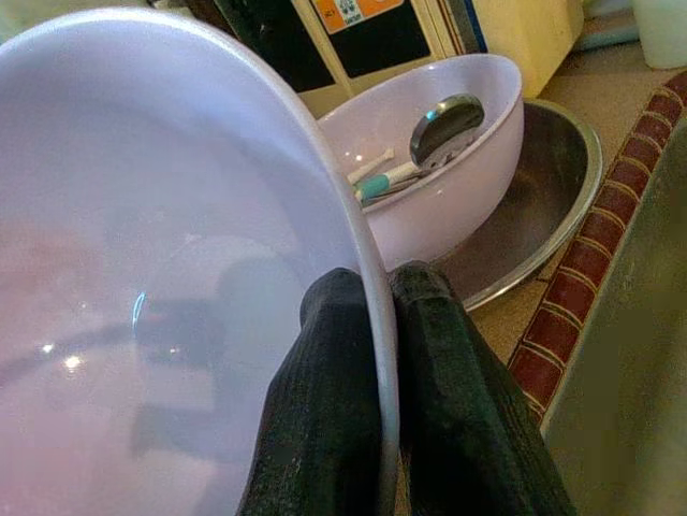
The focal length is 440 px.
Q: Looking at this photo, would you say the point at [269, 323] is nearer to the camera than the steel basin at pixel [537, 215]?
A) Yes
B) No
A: A
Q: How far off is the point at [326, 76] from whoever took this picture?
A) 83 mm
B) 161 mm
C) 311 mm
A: C
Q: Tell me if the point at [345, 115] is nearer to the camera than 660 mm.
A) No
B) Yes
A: B
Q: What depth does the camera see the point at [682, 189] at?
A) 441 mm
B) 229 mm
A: B
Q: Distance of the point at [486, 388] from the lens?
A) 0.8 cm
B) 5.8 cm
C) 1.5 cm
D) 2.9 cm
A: B
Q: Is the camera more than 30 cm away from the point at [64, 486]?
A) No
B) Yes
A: A
